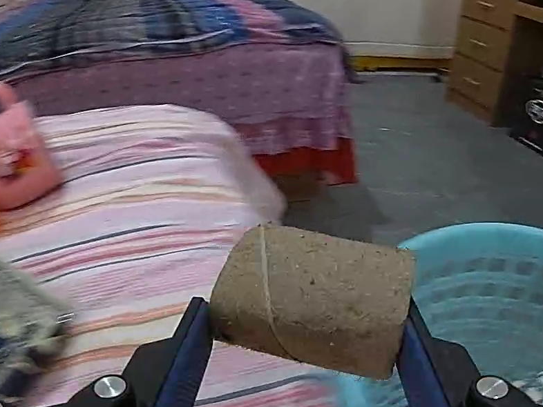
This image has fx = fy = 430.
<question>Do you know how wide the brown cardboard tube at column 293, row 293 is (inches)?</question>
<answer>Approximately 1.4 inches</answer>
<question>What is the maximum extent of the brown cardboard tube at column 293, row 293 (inches)?</question>
<answer>Approximately 2.1 inches</answer>
<question>Find the real distance, not the image one, between the pink toy bag at column 13, row 169 and the brown cardboard tube at column 293, row 293. In inches, please.</question>
<answer>Approximately 10.5 inches</answer>
<question>What depth would a depth sensor at the camera report for the brown cardboard tube at column 293, row 293 (inches)?</question>
<answer>Approximately 4.4 inches</answer>
